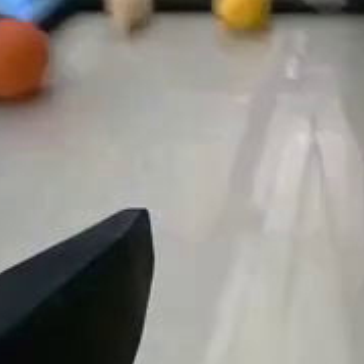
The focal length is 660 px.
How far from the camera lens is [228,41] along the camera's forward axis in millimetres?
694

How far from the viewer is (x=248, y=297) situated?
0.40 metres

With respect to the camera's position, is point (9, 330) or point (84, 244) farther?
point (84, 244)

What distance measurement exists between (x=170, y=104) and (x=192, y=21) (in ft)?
0.62

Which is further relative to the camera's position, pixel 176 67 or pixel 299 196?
pixel 176 67

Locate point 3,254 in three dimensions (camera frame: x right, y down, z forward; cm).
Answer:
(-11.4, 4.7, 46.6)

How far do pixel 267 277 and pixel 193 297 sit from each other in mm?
46

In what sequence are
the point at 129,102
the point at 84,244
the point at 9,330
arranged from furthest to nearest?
the point at 129,102 → the point at 84,244 → the point at 9,330

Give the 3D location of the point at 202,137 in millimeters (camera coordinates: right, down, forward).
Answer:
(18, -37, 550)

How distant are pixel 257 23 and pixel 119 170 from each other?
0.27 meters

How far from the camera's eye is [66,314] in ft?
0.27

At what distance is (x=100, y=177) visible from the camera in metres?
0.52

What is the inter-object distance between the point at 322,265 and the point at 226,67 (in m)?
0.29

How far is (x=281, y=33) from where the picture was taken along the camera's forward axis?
699 millimetres

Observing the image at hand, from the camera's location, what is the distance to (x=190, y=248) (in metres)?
0.44

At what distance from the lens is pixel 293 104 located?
57.3 centimetres

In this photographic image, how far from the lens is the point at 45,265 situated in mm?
89

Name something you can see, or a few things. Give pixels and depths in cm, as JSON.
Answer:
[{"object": "lemon", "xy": [242, 5], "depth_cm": 68.5}]
